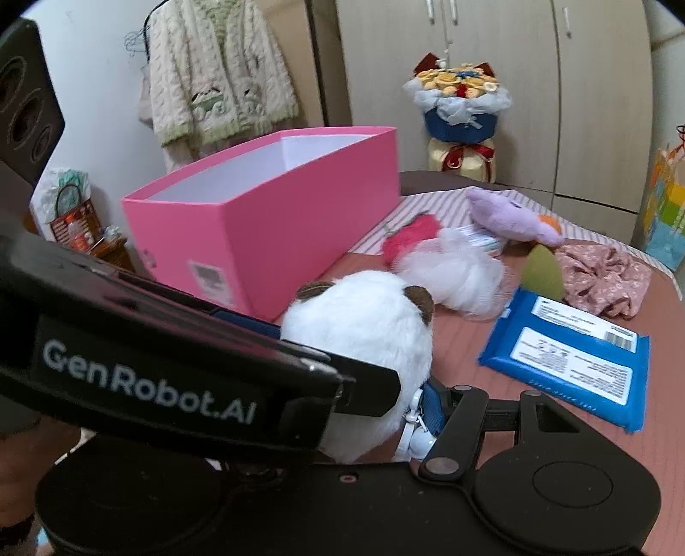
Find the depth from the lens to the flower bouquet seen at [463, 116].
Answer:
62.7 cm.
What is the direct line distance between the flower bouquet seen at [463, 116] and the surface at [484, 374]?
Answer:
Around 67.7 cm.
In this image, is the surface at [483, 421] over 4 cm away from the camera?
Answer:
yes
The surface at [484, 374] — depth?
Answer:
Roughly 19.8 cm from the viewpoint.
